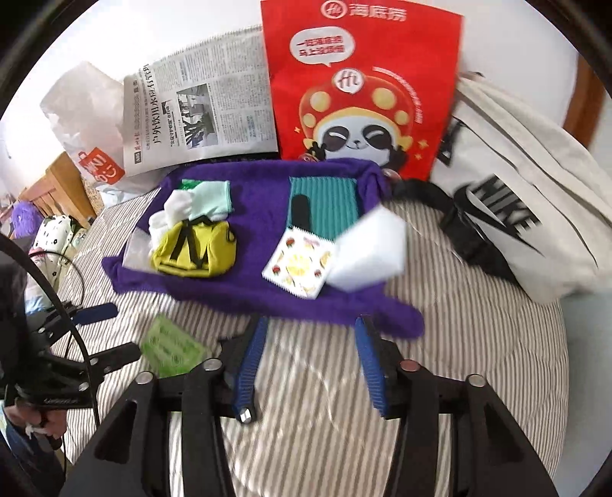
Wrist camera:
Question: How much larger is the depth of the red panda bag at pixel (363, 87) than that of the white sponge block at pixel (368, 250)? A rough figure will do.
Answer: 4 cm

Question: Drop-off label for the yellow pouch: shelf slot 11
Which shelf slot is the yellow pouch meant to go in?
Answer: The yellow pouch should go in shelf slot 11.

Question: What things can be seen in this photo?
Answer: There is a red bag with a panda, a newspaper, a white Nike bag, a purple cloth, a yellow pouch, a teal ribbed item, a fruit-print packet, a white block, a green packet and some robot grippers.

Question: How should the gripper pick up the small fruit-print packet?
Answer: Pinch it gently by an edge.

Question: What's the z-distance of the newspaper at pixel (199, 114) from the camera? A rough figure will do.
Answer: 28 cm

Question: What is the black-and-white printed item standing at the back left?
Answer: It is a newspaper.

